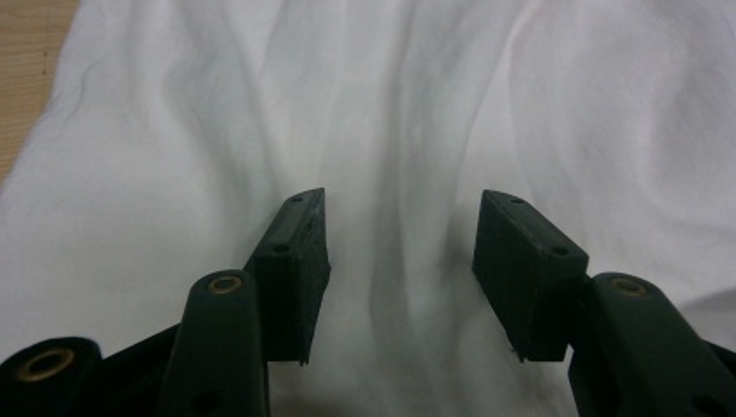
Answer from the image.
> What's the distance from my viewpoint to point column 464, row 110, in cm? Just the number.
13.4
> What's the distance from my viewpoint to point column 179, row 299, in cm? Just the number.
9.5
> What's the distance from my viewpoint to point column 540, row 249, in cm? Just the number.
7.1
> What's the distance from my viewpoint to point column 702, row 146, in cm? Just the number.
12.9
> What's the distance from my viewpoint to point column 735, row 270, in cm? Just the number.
11.3
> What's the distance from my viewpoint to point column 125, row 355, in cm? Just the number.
6.2
